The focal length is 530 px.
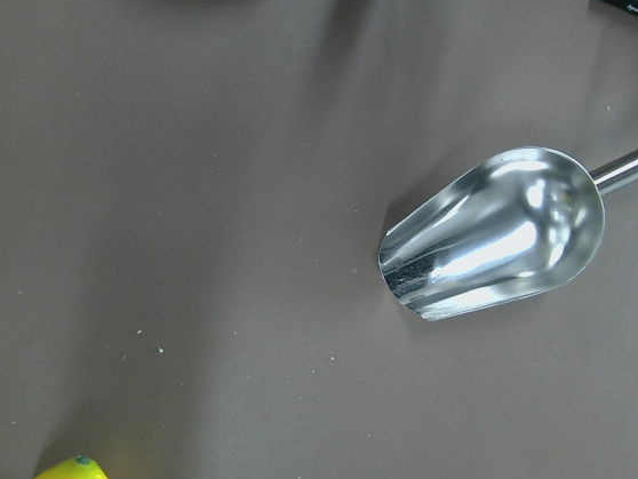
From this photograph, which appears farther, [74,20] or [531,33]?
[531,33]

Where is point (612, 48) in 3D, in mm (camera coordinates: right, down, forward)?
(218, -142, 384)

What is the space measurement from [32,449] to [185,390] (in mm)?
108

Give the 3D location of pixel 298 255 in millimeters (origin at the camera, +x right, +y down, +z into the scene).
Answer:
(-14, 11, 371)

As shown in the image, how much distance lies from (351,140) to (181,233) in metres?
0.135

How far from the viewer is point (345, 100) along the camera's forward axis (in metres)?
0.370

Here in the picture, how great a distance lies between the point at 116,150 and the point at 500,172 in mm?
259

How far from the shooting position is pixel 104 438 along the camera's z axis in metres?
0.365

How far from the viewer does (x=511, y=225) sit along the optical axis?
355mm

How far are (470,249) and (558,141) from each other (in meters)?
0.112

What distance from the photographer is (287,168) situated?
1.209 feet

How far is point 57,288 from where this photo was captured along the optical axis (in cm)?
35.9

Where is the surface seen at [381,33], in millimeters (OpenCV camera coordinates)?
(44, -146, 371)

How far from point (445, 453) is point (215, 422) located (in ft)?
0.544

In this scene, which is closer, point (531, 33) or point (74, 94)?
point (74, 94)

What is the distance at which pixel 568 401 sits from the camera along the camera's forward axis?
39.0cm

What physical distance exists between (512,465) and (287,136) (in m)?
0.290

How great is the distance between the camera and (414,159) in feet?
1.232

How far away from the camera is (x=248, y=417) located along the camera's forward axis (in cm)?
37.2

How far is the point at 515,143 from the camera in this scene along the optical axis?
0.382m
